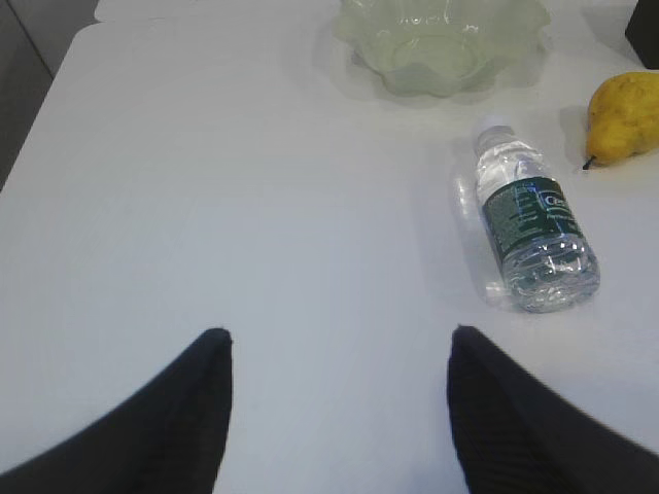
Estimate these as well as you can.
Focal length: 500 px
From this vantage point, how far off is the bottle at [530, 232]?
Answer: Looks like 13.8 inches.
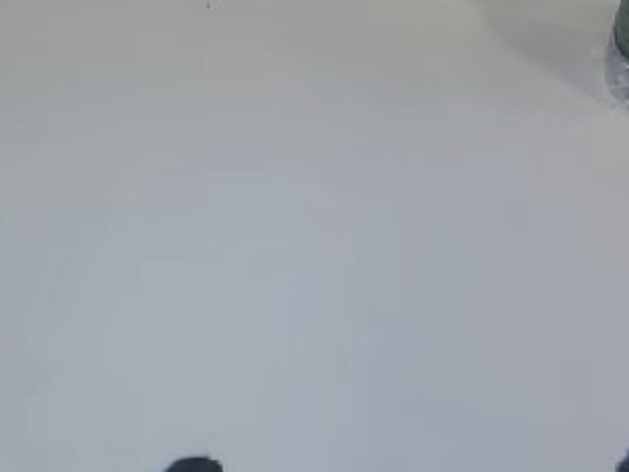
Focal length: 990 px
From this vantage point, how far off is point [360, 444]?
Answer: Looks like 14.2 inches.
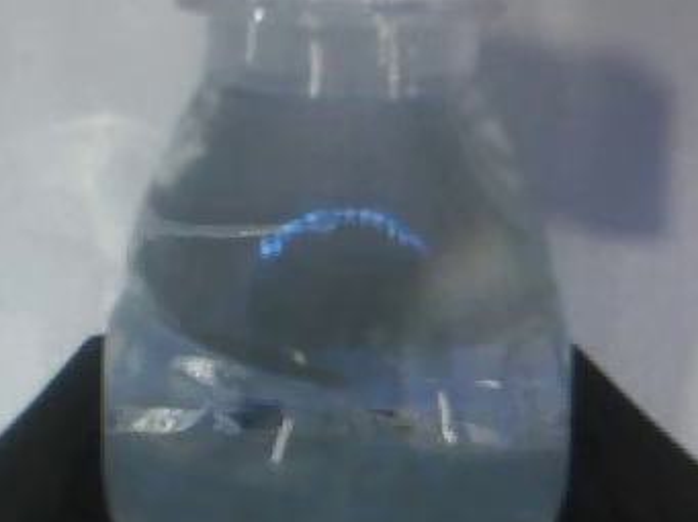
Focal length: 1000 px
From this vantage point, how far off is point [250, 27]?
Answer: Looks like 5.2 inches.
